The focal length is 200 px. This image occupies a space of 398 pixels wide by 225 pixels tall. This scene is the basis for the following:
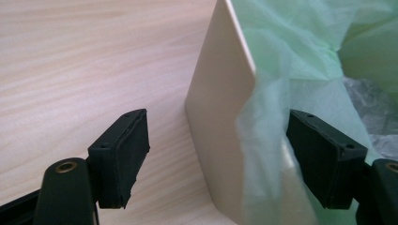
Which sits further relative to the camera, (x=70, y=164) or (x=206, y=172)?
(x=206, y=172)

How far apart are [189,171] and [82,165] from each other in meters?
0.15

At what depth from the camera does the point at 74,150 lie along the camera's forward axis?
0.606 feet

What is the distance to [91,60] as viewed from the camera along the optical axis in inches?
8.38

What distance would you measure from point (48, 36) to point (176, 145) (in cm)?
17.6

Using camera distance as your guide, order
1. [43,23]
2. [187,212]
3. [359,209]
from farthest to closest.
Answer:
[43,23]
[187,212]
[359,209]

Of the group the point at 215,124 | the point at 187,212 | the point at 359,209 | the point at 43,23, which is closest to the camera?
the point at 359,209

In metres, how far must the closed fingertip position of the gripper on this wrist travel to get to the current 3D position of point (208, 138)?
0.05

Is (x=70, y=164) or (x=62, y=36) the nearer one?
(x=70, y=164)

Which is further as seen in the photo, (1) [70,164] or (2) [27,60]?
(2) [27,60]

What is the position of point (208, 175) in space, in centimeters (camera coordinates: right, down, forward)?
(0.8, 5.9, 18.9)

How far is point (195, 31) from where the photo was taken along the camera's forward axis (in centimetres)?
25.3

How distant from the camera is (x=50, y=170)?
0.205 feet

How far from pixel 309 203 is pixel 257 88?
0.04 metres

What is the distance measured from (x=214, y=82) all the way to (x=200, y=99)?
1.96 inches

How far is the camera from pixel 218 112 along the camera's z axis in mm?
131

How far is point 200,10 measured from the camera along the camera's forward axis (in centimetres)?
26.5

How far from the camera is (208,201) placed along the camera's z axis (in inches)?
7.77

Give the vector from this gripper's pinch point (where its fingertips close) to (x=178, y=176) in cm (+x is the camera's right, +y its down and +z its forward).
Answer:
(-2.9, 5.5, 8.4)

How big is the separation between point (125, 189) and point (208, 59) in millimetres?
77

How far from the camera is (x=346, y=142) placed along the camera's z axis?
6.8 cm

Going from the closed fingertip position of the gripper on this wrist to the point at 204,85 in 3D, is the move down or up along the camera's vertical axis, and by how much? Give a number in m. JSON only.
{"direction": "up", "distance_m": 0.026}

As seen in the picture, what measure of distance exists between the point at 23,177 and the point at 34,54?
0.388 feet

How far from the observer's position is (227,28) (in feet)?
0.27

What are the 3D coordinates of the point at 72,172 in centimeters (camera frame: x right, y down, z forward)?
(-3.8, 1.8, 6.1)

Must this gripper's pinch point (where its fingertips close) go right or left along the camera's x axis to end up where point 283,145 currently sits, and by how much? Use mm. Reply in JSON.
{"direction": "right", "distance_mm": 20}

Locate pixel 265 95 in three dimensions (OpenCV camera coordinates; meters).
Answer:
(0.024, -0.006, 0.073)
